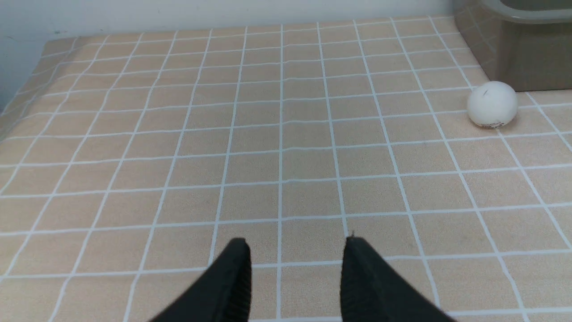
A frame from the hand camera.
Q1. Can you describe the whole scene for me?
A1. A tan surface marked with a grid of pale lines fills most of the view, with a dark two-fingered gripper reaching in from the bottom. Near the upper right, a whitish round object sits beside an olive-grey container that is partly cut off by the frame. The rest of the surface is empty.

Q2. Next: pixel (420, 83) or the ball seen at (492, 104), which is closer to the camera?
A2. That's the ball seen at (492, 104).

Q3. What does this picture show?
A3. It shows a dark gripper over a tan, grid-lined surface with a pale ball-like object next to an olive-grey container in the upper right.

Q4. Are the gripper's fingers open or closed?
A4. Open, with a gap between them

